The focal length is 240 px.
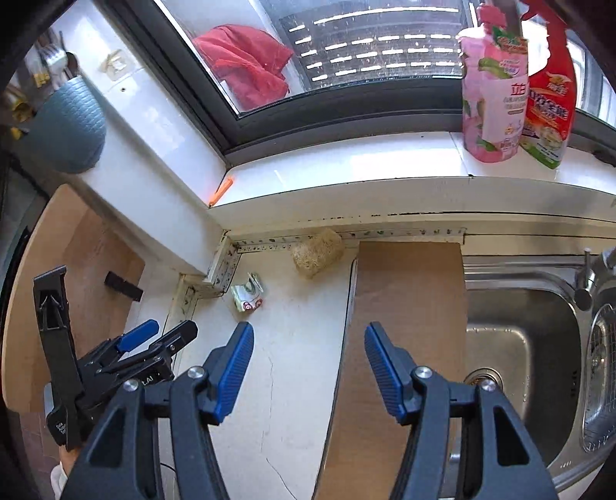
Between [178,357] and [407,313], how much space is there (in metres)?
0.427

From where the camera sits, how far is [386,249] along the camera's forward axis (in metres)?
0.337

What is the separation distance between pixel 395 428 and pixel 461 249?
0.865ft

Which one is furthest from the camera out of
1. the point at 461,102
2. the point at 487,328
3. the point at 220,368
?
the point at 487,328

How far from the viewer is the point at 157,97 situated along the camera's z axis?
0.866 ft

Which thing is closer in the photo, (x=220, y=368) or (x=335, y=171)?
(x=220, y=368)

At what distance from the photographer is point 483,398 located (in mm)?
57

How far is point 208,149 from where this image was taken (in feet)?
1.295

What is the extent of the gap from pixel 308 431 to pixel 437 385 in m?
0.267

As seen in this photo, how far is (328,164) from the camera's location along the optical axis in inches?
12.66

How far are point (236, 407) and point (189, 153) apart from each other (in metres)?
0.443

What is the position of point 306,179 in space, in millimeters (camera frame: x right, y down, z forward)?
(-4, -123, 325)

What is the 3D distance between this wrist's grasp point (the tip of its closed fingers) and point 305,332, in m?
0.215

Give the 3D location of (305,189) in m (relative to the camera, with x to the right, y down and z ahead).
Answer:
(-0.006, -0.105, 0.322)

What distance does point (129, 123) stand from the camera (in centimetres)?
23.2

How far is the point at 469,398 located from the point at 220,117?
51.9 centimetres

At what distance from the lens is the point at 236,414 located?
0.305m

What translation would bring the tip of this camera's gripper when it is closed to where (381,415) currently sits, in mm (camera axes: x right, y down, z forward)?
(87, 147, 104)

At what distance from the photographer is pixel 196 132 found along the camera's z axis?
1.179 feet

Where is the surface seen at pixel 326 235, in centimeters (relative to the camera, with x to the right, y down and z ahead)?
(2.6, -4.2, 35.0)

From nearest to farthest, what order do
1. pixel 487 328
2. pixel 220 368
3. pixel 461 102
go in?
pixel 220 368 → pixel 461 102 → pixel 487 328

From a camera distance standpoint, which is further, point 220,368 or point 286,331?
point 286,331

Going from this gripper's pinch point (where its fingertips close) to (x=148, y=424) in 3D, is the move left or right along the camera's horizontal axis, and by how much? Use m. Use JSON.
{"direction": "left", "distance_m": 0.057}

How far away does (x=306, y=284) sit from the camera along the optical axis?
0.373 metres

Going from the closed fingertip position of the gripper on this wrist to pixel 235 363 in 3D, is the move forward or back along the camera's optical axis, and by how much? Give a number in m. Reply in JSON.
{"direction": "back", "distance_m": 0.040}

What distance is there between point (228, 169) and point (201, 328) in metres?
0.325

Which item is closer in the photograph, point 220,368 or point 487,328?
point 220,368
